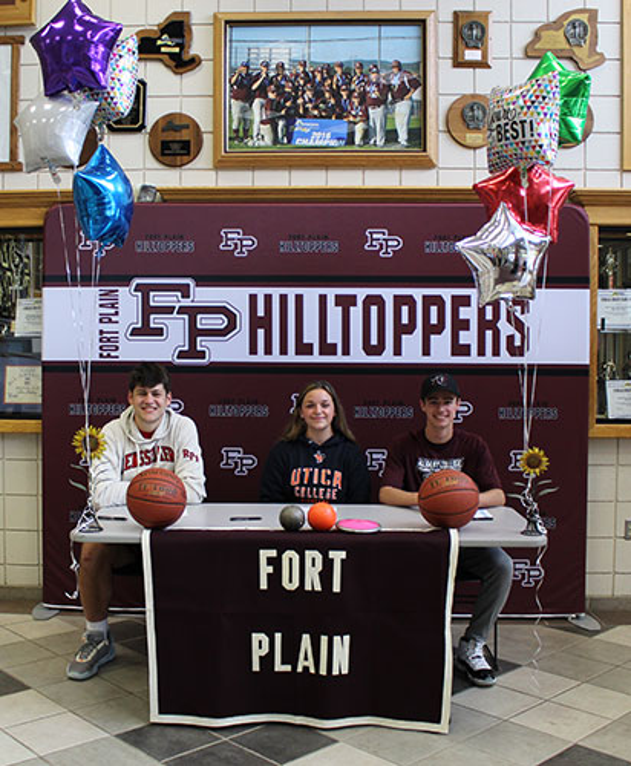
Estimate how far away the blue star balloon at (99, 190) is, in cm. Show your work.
Edge pixels: (99, 143), (118, 247)
True size ≈ 39.9 cm
Size in the image = √((118 - 99)² + (247 - 143)²) = 106 px
Focal length ≈ 830 px
Depth = focal length × true size / size in the image = 830 × 39.9 / 106 = 312.4 cm
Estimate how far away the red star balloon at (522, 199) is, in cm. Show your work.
Edge pixels: (473, 186), (559, 219)
True size ≈ 35.1 cm
Size in the image = √((559 - 473)² + (219 - 186)²) = 92 px
Depth = focal length × true size / size in the image = 830 × 35.1 / 92 = 316.7 cm
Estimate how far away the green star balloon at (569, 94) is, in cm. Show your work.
Edge pixels: (544, 54), (584, 138)
True size ≈ 36.3 cm
Size in the image = √((584 - 544)² + (138 - 54)²) = 93 px
Depth = focal length × true size / size in the image = 830 × 36.3 / 93 = 324.0 cm
